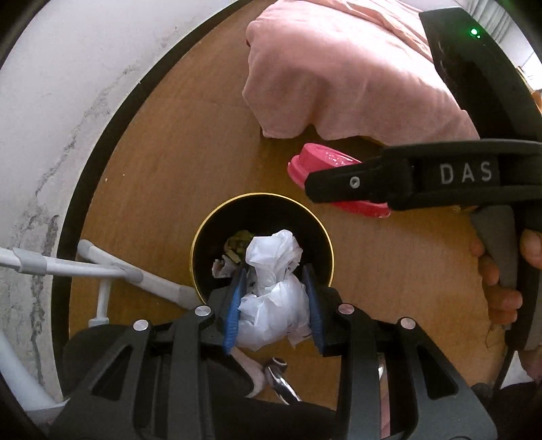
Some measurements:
### For the log: distance between the pink bedspread at <339, 74> and the black baseboard at <98, 152>?
Options: 82 cm | 57 cm
82 cm

### Range to the crumpled white plastic wad at <273, 298>?
Options: 14 cm | 9 cm
9 cm

### Guess how far the black baseboard at <98, 152> is from the lens.
Options: 32 cm | 56 cm
56 cm

### How far does the camera sit from the pink bedspread at <339, 74>?
Options: 29 cm | 5 cm | 16 cm | 9 cm
29 cm

### What's the 3D distance the lid at <322, 162> to pixel <99, 152>?
Options: 47 cm | 85 cm | 155 cm
85 cm

### Please estimate how far the crumpled white plastic wad at <273, 298> lies from pixel <110, 296>.
Options: 46 cm | 69 cm
69 cm

### What's the camera depth reading for pixel <243, 223>?
Options: 87 cm | 49 cm
49 cm

